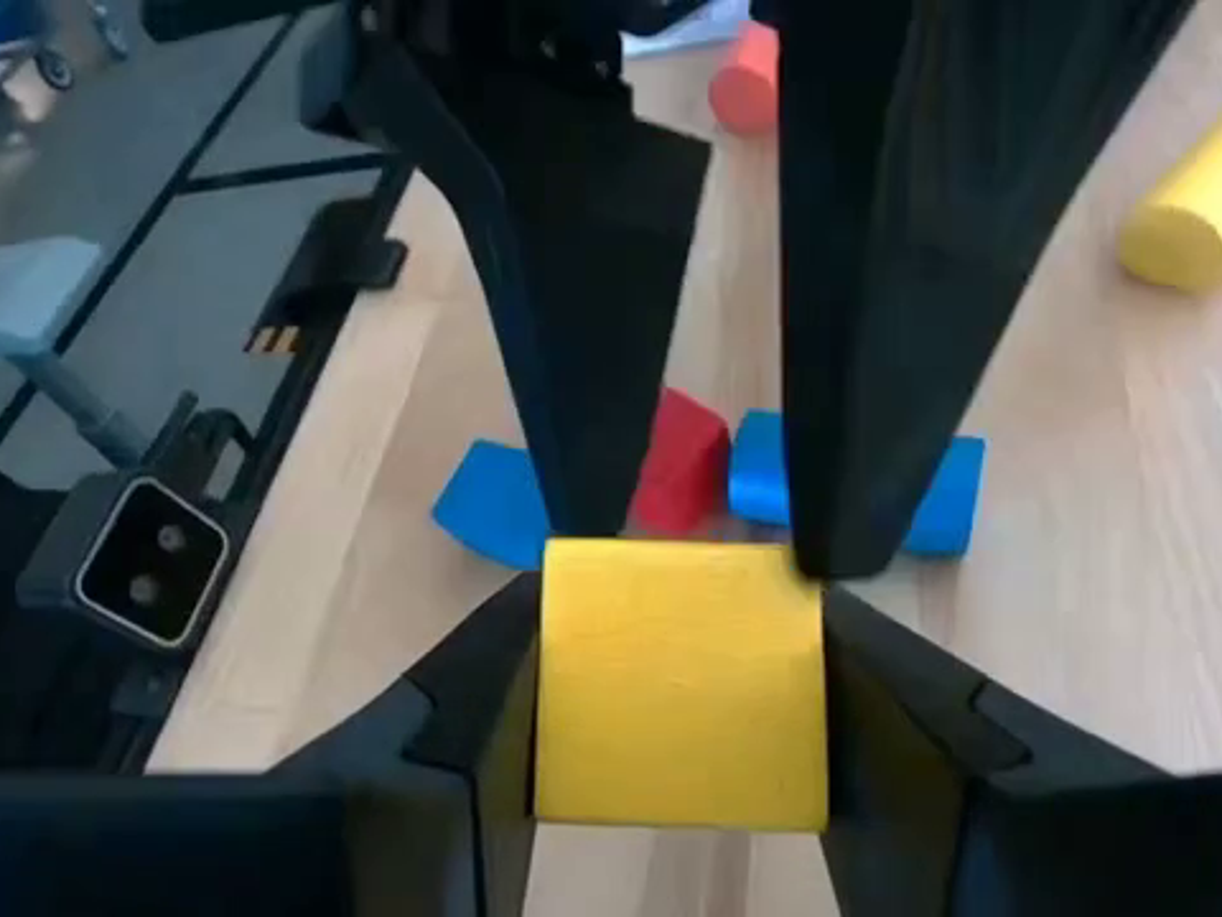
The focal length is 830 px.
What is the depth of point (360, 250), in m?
0.360
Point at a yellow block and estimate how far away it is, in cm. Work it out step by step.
Location: (678, 742)
Edges: (679, 823), (690, 543)
Span in pixels = √((690 − 679)² + (823 − 543)²) = 280 px
Actual span ≈ 2.9 cm
Distance = focal length × actual span ÷ span in pixels = 830 × 2.9 ÷ 280 = 8.6 cm
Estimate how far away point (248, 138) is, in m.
2.251
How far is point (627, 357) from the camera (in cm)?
13.3
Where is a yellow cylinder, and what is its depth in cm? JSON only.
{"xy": [1200, 217], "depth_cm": 22.1}
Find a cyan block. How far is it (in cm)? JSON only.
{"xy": [492, 508], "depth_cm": 24.2}
